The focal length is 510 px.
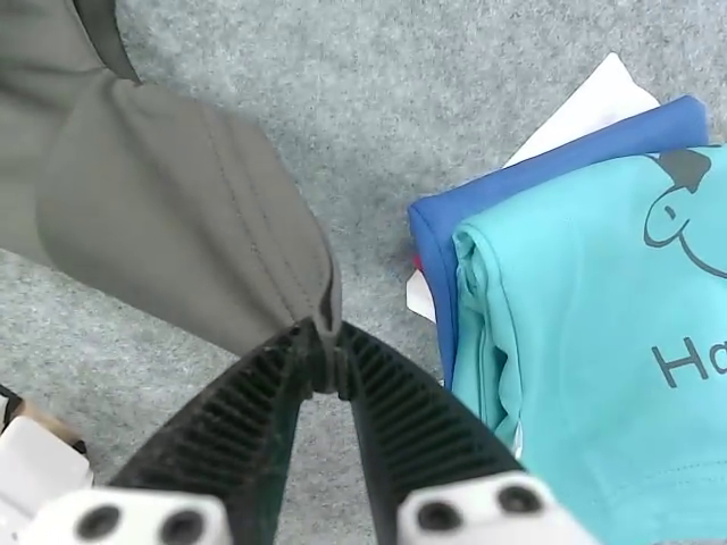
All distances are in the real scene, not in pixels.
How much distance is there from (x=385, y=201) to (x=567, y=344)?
10.4 centimetres

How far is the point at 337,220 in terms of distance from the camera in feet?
0.815

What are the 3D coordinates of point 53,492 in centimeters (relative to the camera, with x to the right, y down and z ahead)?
(-13.6, 10.1, 23.1)

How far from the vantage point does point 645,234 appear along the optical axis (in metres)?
0.208

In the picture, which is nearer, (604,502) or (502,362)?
(502,362)

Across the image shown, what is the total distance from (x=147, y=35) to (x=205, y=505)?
0.654 ft

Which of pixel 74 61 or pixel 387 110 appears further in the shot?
pixel 387 110

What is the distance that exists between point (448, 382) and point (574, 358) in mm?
51

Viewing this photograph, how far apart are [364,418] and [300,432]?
194 millimetres

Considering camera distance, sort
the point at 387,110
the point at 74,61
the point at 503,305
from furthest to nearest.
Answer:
the point at 387,110 > the point at 74,61 > the point at 503,305

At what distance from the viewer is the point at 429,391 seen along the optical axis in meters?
0.105

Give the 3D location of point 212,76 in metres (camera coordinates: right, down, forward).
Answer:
(-0.061, -0.081, 0.220)

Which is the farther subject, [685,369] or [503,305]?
[685,369]

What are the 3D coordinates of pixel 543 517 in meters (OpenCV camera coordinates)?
(0.027, 0.036, 0.074)

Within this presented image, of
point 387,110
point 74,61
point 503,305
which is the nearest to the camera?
point 503,305

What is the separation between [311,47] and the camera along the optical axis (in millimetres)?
223

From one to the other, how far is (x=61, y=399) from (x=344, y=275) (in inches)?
6.02

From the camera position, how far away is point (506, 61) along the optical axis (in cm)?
23.8

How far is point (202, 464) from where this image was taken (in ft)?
0.283

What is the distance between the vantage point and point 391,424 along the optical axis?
0.323ft

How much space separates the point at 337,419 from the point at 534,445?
0.372 ft

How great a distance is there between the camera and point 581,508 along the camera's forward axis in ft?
0.720

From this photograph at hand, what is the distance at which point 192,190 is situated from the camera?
0.214m
